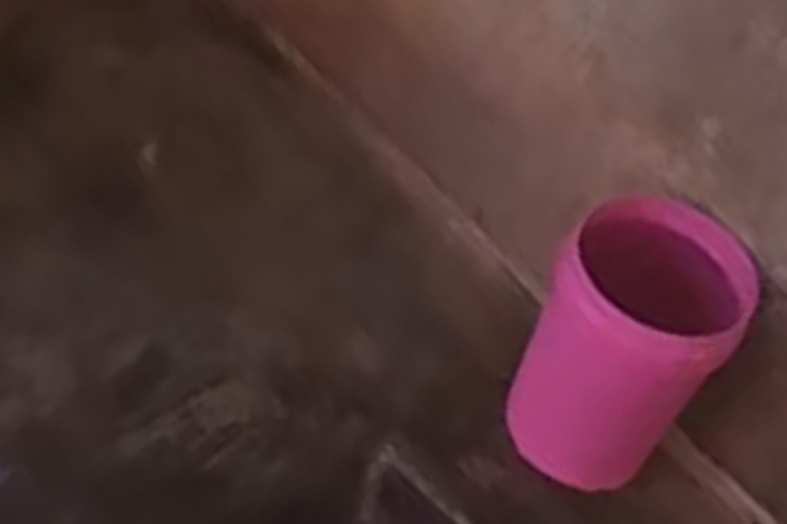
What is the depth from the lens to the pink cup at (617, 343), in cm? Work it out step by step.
Edge pixels: (695, 208), (557, 483)
True size across the view ≈ 15.0 cm
Size in the image = √((695 - 557)² + (483 - 208)²) = 308 px
Focal length ≈ 1370 px
Depth = focal length · true size / size in the image = 1370 · 15.0 / 308 = 66.7 cm
